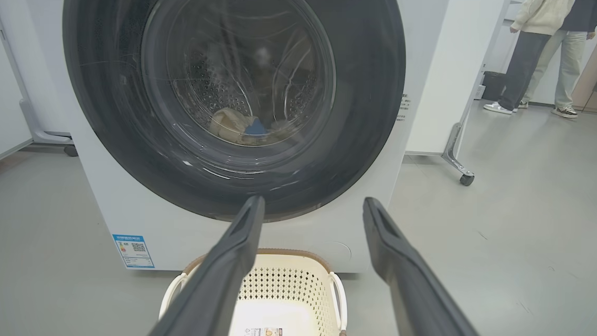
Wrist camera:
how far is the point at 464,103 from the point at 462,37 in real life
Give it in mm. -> 289
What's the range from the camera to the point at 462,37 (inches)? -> 37.8
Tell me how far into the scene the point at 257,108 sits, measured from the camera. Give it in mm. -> 511
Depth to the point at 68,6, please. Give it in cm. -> 31.4
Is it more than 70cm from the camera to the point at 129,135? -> No
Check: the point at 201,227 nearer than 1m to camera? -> Yes
